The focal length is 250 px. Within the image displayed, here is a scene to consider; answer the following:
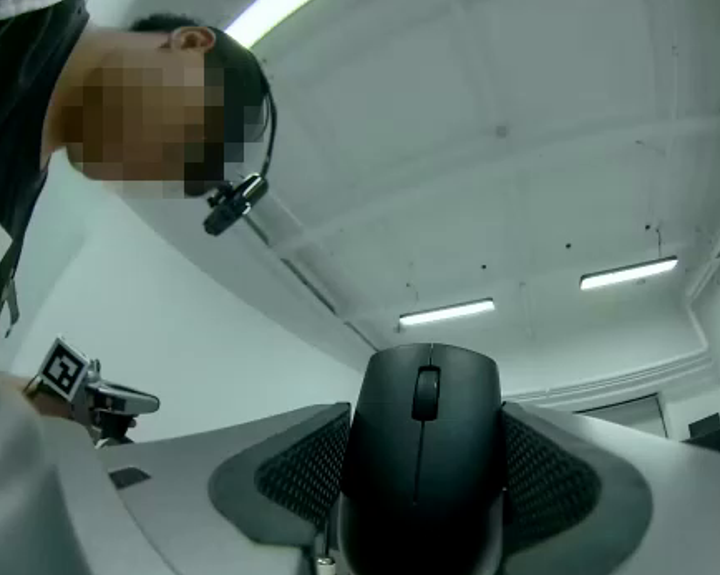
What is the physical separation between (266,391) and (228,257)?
1500 millimetres

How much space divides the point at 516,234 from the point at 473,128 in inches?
50.35

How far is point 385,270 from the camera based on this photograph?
329.5cm

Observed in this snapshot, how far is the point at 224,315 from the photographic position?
2549 mm

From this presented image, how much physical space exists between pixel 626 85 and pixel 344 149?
2.542 metres

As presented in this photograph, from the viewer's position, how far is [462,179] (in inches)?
77.74

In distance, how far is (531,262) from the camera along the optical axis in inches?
101.12

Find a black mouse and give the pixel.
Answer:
[422, 517]

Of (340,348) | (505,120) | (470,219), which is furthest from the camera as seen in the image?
(340,348)

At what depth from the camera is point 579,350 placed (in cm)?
262.5

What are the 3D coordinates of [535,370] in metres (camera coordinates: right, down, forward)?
(2.440, 1.243, 2.935)

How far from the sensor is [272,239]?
331.1 centimetres

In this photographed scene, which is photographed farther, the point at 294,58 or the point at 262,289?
the point at 262,289

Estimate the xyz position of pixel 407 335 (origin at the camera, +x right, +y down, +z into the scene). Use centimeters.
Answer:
(83.7, 88.4, 447.5)

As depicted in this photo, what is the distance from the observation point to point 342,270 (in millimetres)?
3486

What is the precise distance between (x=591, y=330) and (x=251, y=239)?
189.53 inches

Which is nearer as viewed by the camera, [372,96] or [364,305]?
[372,96]

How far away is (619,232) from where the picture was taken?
185.7cm
